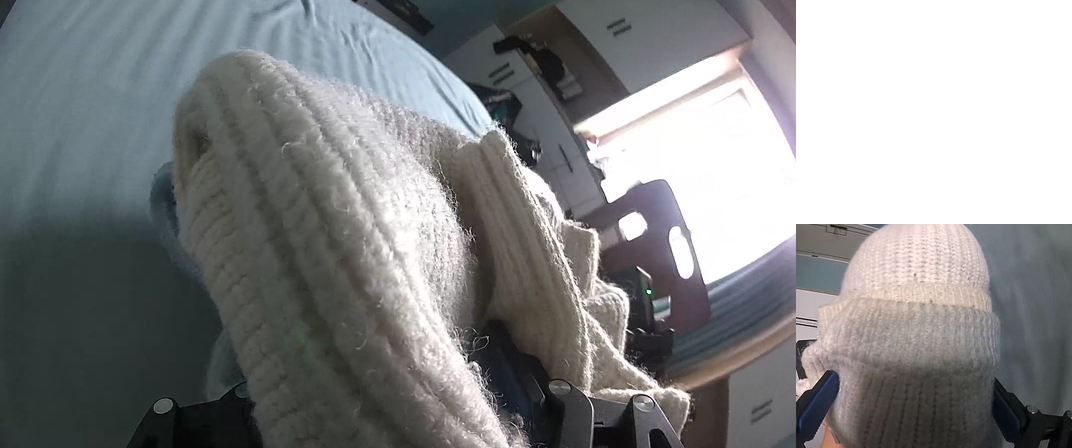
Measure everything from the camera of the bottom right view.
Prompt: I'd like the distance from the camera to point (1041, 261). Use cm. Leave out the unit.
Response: 13.0

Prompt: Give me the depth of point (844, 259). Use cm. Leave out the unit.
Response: 199.3

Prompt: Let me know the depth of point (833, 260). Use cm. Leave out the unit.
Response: 187.1

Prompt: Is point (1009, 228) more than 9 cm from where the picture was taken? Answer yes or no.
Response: Yes

